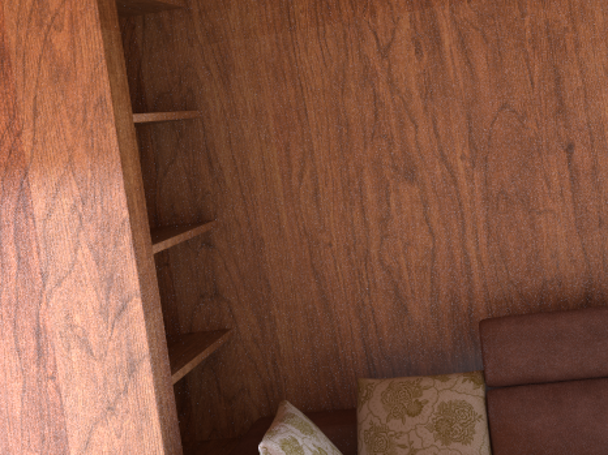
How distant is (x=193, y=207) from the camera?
398 cm

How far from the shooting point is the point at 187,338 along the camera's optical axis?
392cm

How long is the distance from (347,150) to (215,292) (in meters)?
0.67

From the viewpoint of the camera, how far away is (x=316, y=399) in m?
3.97

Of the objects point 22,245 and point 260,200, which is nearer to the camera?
point 22,245

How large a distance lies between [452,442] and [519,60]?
1.22m

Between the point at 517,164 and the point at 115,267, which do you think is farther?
the point at 517,164

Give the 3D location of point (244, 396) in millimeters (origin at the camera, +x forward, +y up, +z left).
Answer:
(4019, -582, 205)

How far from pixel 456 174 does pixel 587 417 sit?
872 mm

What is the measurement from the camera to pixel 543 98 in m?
3.71

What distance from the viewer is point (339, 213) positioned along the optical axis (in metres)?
3.88

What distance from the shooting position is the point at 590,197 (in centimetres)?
372

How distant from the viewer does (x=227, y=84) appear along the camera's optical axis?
3.90 meters

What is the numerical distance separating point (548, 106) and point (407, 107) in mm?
452

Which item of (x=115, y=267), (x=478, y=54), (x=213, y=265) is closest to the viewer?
(x=115, y=267)

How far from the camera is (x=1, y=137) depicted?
318 cm

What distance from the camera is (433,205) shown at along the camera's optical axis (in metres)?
3.82

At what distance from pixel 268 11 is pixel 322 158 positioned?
0.53 m

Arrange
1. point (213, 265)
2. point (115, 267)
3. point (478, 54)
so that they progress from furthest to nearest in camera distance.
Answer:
point (213, 265) → point (478, 54) → point (115, 267)

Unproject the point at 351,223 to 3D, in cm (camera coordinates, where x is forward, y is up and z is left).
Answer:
(388, 1, -16)

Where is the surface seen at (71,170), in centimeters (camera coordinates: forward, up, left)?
(316, 16, 64)

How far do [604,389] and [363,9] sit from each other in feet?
4.65

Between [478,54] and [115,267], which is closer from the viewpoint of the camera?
[115,267]
